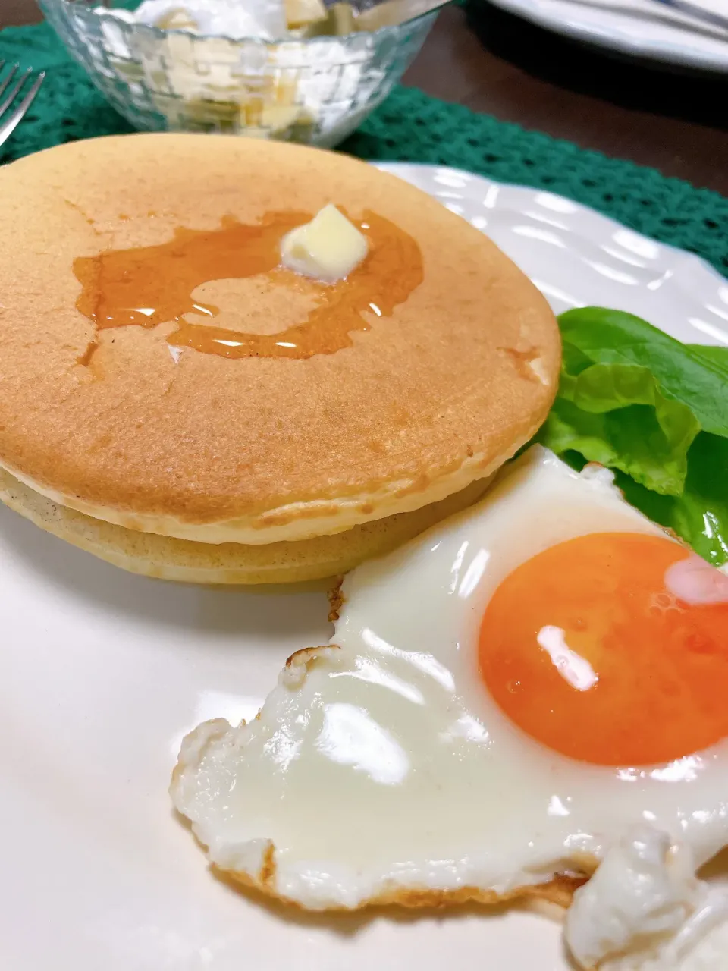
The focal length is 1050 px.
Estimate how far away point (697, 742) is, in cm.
17.7
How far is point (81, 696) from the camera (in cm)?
18.8
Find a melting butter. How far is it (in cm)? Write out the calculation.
Position in the image: (324, 246)
Endpoints: (280, 256), (366, 239)
Apparent span = sqrt((366 - 280)**2 + (256 - 239)**2) = 88 px
Real span ~ 1.8 cm
Depth = focal length * real span / apparent span = 1050 * 1.8 / 88 = 21.5 cm
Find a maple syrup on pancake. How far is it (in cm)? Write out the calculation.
Position in the image: (242, 259)
Endpoints: (82, 290), (422, 276)
Apparent span = sqrt((422 - 82)**2 + (290 - 276)**2) = 340 px
Real span ~ 6.9 cm
Depth = focal length * real span / apparent span = 1050 * 6.9 / 340 = 21.3 cm
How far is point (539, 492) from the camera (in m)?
0.209
